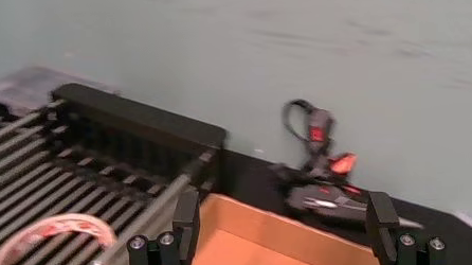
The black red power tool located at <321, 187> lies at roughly 15.7in from the camera.
